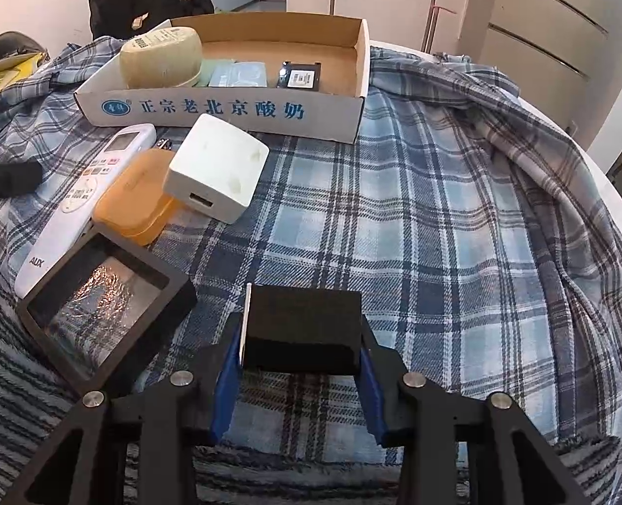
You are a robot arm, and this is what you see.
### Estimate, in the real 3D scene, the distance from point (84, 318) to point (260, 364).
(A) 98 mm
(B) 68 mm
(A)

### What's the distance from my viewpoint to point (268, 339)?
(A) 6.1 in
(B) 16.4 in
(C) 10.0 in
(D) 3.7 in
(D)

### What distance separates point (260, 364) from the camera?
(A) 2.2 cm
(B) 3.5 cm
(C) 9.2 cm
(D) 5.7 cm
(C)

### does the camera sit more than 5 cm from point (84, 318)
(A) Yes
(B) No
(A)

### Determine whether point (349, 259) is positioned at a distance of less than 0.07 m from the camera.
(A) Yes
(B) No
(B)

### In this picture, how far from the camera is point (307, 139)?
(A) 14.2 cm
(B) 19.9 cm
(B)

